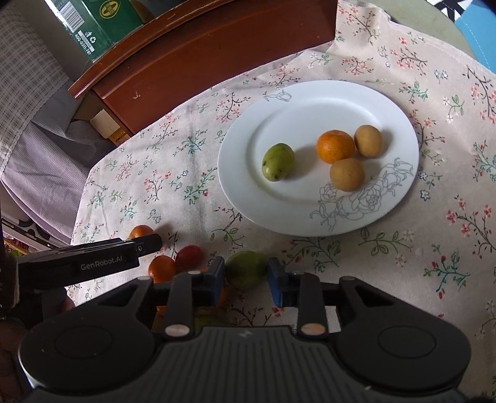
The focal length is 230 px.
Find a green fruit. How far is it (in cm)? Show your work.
Position in the image: (278, 161)
Edge pixels: (262, 162), (294, 162)
Apparent span = 294 - 262 = 32 px
Real span ≈ 2.9 cm
Depth = focal length × real span / apparent span = 230 × 2.9 / 32 = 20.8 cm
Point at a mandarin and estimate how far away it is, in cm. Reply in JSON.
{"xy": [335, 146], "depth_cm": 17.7}
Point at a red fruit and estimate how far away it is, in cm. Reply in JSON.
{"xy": [190, 254], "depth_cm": 20.2}
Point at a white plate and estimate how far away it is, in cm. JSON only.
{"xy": [310, 102], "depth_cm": 25.0}
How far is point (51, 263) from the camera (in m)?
0.105
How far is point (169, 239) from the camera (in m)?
0.237
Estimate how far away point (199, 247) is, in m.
0.208
